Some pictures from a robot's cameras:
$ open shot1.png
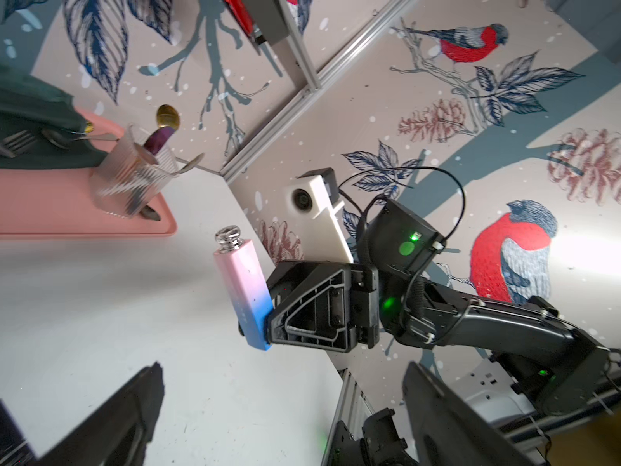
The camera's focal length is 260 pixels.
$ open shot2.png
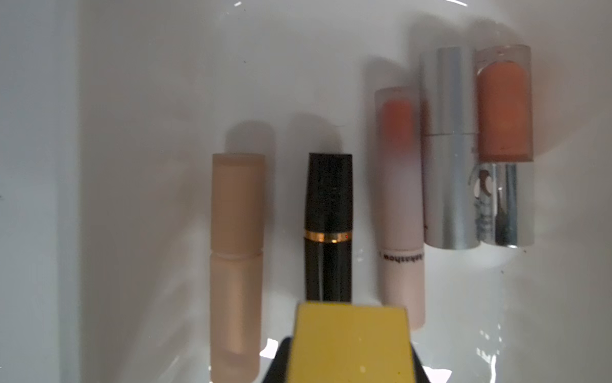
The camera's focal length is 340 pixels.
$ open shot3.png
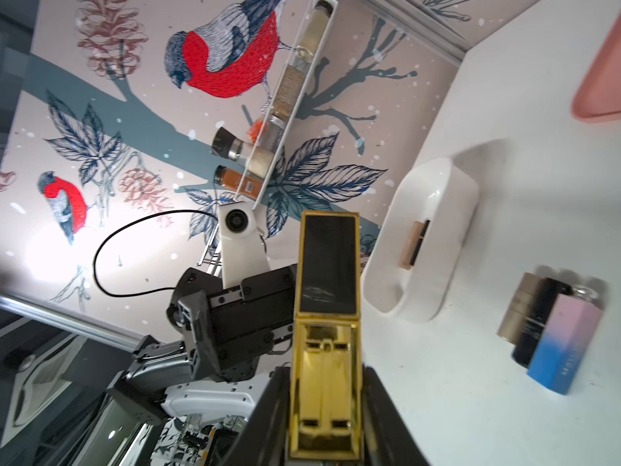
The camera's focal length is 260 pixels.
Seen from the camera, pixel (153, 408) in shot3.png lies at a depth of 454 millimeters.
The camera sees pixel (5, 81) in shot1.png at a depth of 328 millimeters.
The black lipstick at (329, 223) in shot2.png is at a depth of 134 millimeters.
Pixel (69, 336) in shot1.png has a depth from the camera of 255 millimeters.
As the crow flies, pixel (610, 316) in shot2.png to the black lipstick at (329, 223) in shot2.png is 96 millimeters.
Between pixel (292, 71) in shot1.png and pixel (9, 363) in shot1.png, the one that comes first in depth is pixel (9, 363) in shot1.png.
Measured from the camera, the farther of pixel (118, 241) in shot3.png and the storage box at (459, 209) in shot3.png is pixel (118, 241) in shot3.png.
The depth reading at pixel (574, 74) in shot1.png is 685 millimeters.
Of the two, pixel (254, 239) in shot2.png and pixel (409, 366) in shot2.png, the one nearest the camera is pixel (409, 366) in shot2.png.
